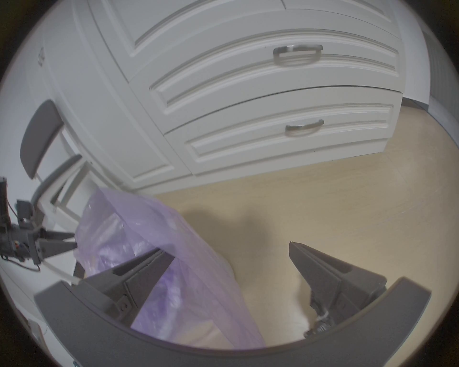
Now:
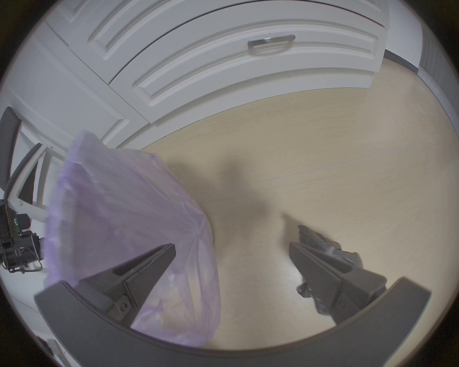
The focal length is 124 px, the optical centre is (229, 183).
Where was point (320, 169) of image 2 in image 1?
[333, 238]
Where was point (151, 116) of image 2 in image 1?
[195, 169]
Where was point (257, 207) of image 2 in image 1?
[279, 266]
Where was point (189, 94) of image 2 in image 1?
[232, 159]
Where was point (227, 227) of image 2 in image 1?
[252, 279]
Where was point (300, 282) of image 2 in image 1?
[307, 329]
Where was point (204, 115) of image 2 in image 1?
[240, 176]
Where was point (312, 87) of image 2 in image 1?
[334, 158]
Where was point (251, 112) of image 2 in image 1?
[280, 180]
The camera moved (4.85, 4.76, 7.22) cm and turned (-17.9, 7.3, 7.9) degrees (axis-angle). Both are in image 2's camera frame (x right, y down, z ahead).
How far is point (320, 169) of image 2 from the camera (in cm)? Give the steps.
Match in image 1: (333, 238)
Lens distortion: too large to triangulate
Depth: about 21.8 cm
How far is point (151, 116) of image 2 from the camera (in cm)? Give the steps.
Match in image 1: (195, 169)
Lens distortion: too large to triangulate
Depth: about 31.5 cm
